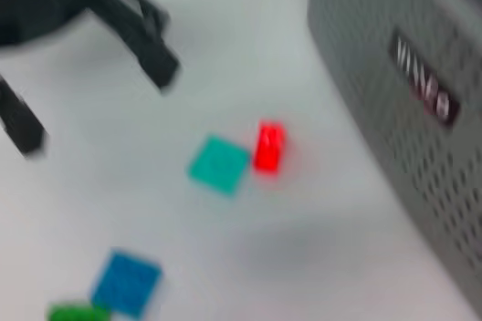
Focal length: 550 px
The width of the blue block @ x=130, y=279 is 1 inch.
From the lens, the red block @ x=272, y=132 is about 14 inches away.
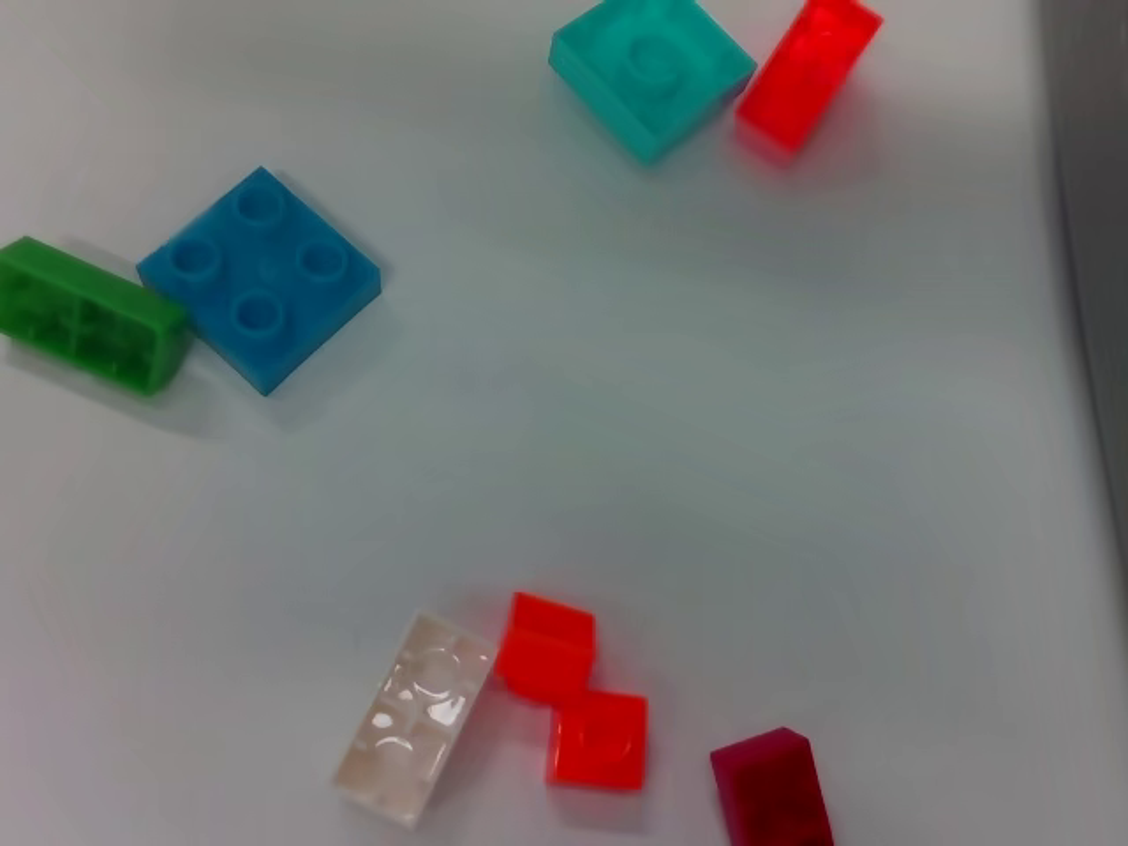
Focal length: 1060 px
From the lens, the green block @ x=64, y=307 is about 7 inches away.
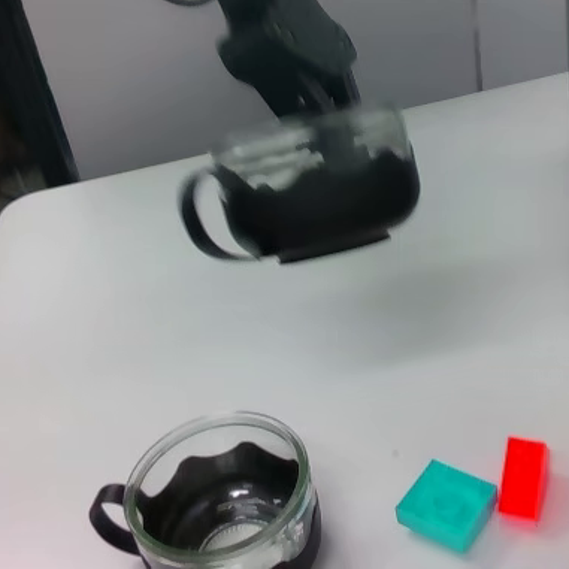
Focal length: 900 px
From the lens, the blue block is about 15 inches away.
